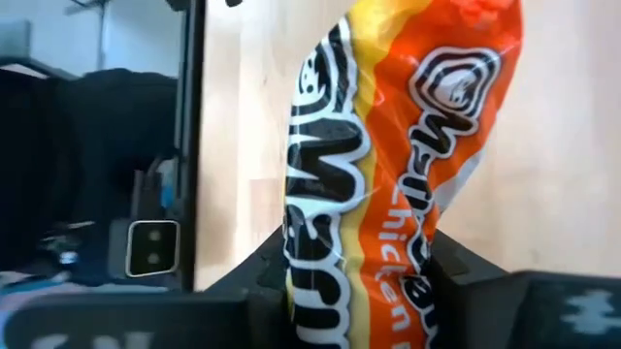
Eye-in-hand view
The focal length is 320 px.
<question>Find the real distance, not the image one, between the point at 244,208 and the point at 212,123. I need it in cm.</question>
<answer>My estimate is 8.3 centimetres.</answer>
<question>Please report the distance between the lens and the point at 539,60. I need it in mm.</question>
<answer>About 168 millimetres.</answer>
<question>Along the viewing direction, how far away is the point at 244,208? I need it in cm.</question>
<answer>25.1 centimetres.</answer>
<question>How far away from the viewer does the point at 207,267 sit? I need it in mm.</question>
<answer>It's about 263 millimetres away.</answer>
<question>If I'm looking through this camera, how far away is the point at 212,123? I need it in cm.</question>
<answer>The camera is 27.7 centimetres from the point at 212,123.</answer>
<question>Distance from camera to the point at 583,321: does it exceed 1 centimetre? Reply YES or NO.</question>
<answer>YES</answer>
